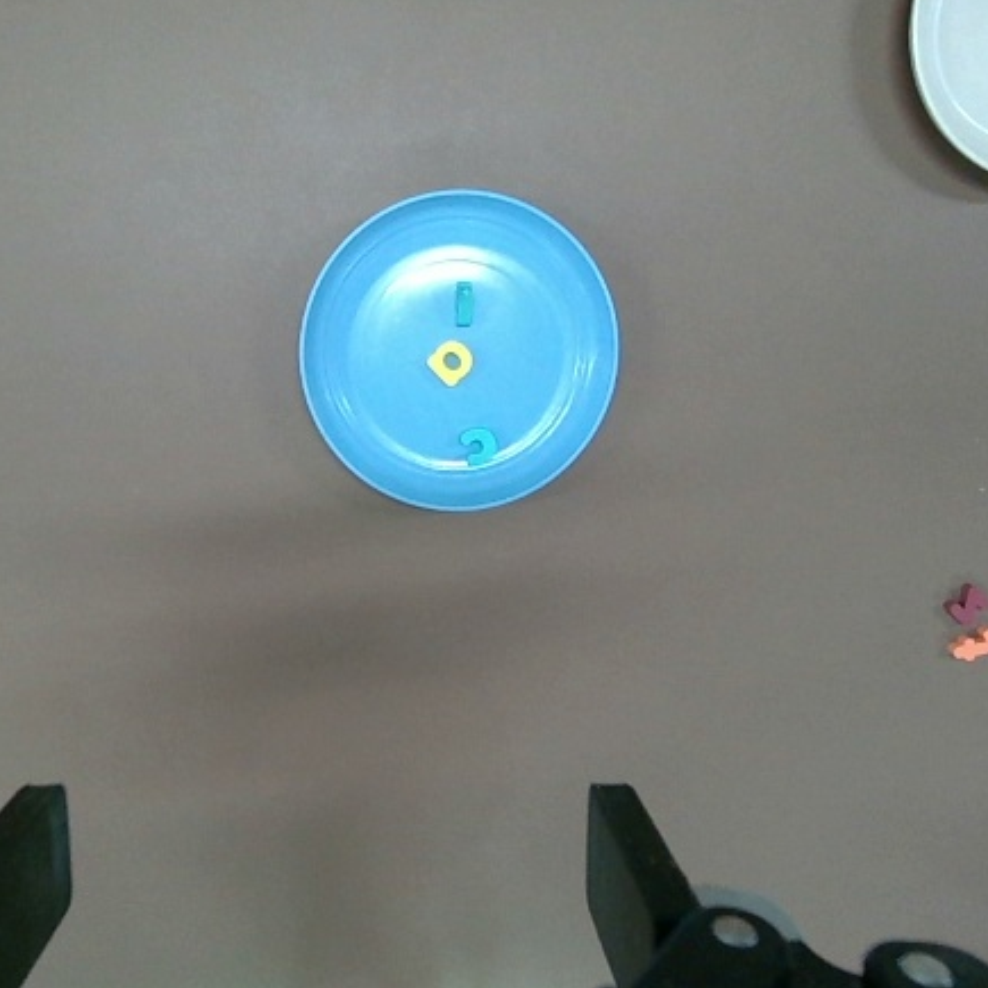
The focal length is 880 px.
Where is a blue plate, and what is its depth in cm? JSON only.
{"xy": [462, 337], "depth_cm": 55.7}
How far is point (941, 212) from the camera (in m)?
0.560
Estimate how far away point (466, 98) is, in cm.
53.7
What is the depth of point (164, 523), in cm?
57.8
